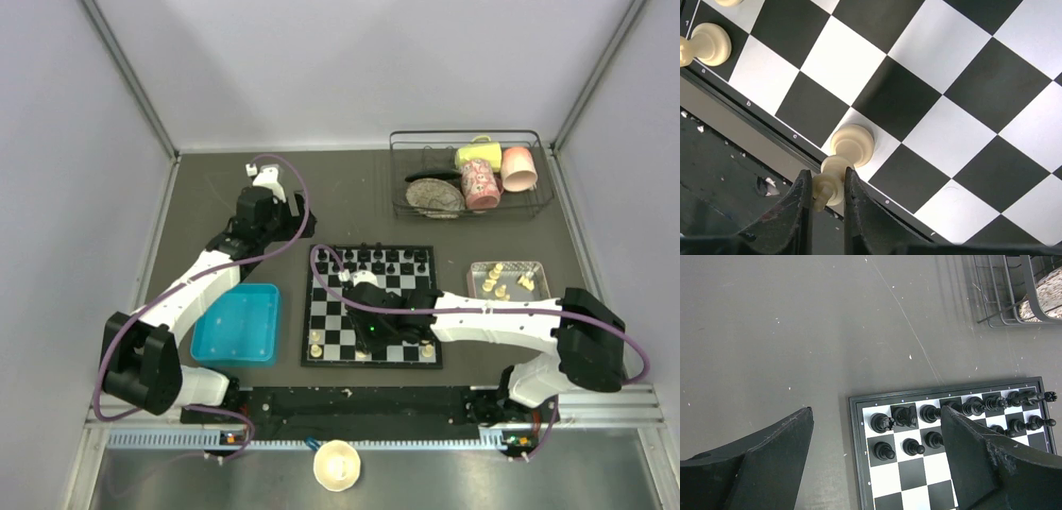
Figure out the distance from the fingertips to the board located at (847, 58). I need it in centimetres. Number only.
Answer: 6.3
